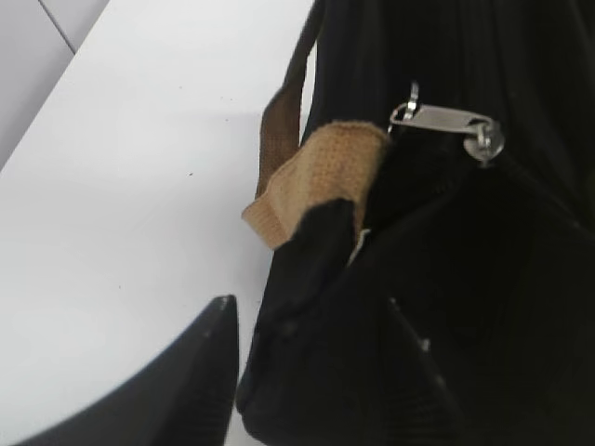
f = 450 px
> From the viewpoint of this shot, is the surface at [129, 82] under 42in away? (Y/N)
Y
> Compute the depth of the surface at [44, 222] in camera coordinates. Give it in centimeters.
38.7
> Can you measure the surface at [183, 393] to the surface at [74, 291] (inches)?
12.5
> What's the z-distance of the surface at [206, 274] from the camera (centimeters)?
34.7
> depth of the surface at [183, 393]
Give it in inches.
2.9
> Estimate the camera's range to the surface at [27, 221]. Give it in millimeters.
389
